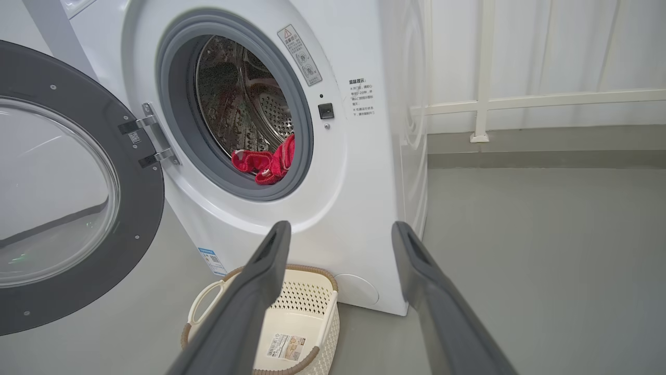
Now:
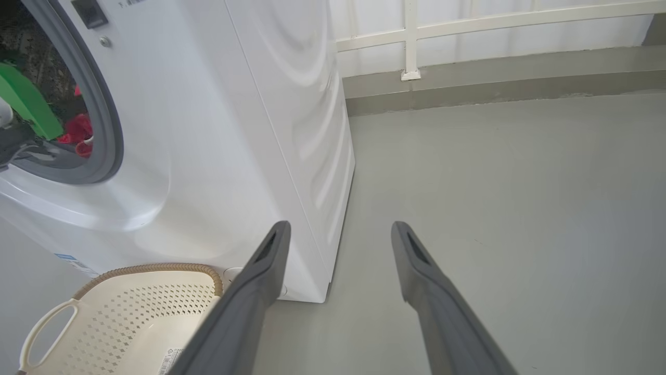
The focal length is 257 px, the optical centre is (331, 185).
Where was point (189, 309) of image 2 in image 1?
[297, 306]
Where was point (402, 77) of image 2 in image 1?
[472, 139]
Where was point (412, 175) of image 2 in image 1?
[481, 225]
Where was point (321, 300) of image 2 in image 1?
[404, 314]
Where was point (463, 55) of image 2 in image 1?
[530, 123]
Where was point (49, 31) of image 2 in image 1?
[295, 116]
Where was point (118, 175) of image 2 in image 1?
[287, 198]
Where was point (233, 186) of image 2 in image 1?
[374, 213]
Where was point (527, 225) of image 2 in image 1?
[589, 279]
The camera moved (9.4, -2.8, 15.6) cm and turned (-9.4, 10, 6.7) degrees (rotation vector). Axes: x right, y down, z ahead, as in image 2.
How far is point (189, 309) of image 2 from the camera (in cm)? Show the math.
Same point in image 1: (297, 306)
Lens distortion: small
With the camera's turn undone = (297, 306) rotated by (9.4, -10, -6.7) degrees = (265, 266)
Parallax in x = 265 - 189 = 76 px
Pixels from centre = 265 - 331 = -66 px
Depth = (focal length * move right - pixels from centre * move ahead) / parallax = (257 * 9.4 - (-66) * 15.6) / 76 = (2415.8 - (-1029.6)) / 76 = 3445.4 / 76 = 45.3 cm
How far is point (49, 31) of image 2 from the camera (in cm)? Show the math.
Same point in image 1: (295, 116)
Lens distortion: too large to triangulate
Depth by eye ~ 19.4 cm
